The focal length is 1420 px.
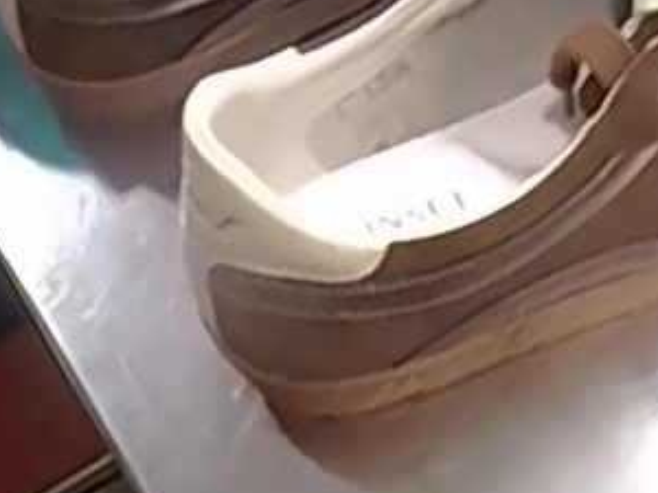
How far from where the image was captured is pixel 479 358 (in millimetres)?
368

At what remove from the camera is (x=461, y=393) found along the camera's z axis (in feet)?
1.254

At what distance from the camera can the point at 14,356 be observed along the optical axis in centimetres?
118.5

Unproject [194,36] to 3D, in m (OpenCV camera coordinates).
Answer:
(-0.038, -0.060, 0.405)

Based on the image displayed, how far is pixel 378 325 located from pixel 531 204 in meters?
0.048

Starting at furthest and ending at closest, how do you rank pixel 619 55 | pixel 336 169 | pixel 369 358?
1. pixel 336 169
2. pixel 369 358
3. pixel 619 55

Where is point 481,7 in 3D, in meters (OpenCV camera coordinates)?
(0.040, -0.063, 0.371)

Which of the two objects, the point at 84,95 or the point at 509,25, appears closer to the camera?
the point at 509,25

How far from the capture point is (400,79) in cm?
37.9

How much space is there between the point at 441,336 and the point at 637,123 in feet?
0.238

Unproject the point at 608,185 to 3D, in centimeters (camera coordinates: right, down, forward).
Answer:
(6.5, -1.4, 32.3)

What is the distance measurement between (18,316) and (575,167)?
35.62 inches

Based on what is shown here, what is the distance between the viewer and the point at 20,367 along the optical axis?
1193mm

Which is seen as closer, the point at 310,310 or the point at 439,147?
the point at 310,310

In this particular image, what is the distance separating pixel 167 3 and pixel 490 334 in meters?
0.129

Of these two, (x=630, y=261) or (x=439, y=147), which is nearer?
(x=630, y=261)

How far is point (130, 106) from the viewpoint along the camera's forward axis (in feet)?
1.407

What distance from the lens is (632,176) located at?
0.325 m

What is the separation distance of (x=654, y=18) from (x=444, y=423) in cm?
13.7

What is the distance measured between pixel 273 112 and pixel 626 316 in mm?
108

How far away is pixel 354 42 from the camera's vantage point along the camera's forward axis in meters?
0.357

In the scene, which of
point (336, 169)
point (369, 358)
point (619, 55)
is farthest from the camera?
point (336, 169)

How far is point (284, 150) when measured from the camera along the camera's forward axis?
37.6cm
